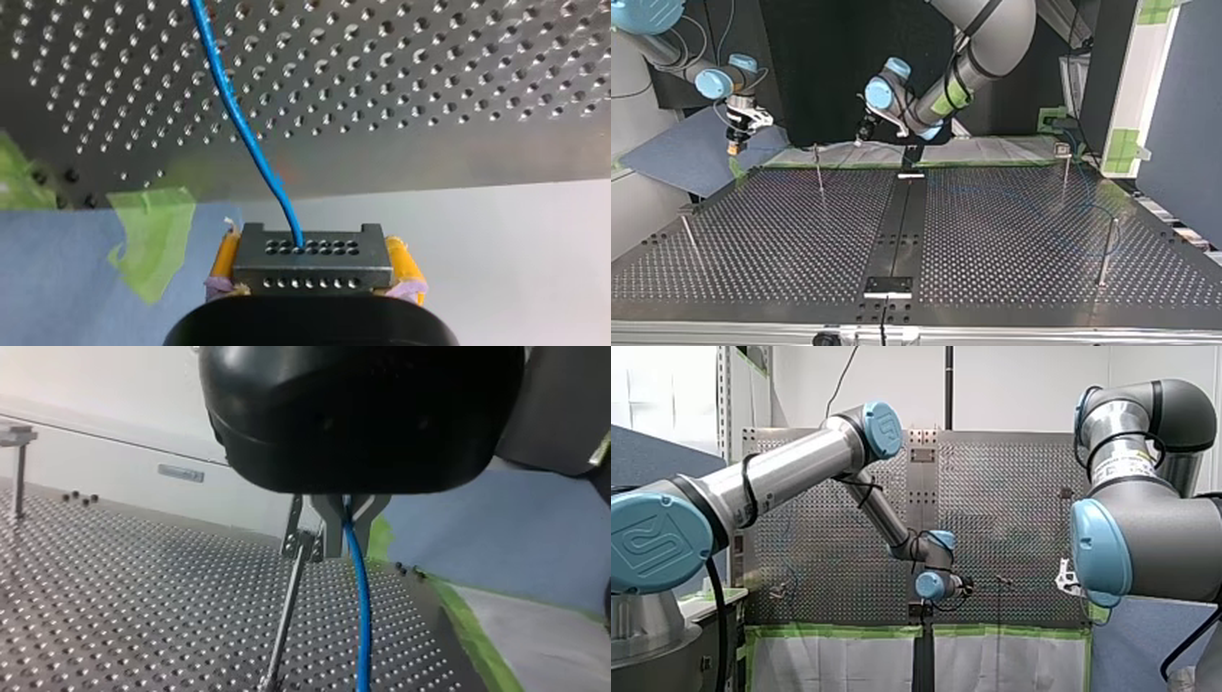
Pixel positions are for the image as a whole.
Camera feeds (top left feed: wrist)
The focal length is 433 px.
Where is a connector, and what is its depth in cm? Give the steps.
Pixel: (313, 277)
Edges: (234, 258), (389, 258)
Size in pixels = 389 - 234 = 155 px
Physical size ≈ 4.1 cm
Distance from the camera = focal length · physical size / size in pixels = 433 · 4.1 / 155 = 11.5 cm
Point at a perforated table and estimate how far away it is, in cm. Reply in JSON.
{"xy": [446, 80], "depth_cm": 27.4}
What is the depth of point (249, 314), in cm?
8.1
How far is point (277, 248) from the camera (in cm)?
11.7
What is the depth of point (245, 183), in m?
0.348
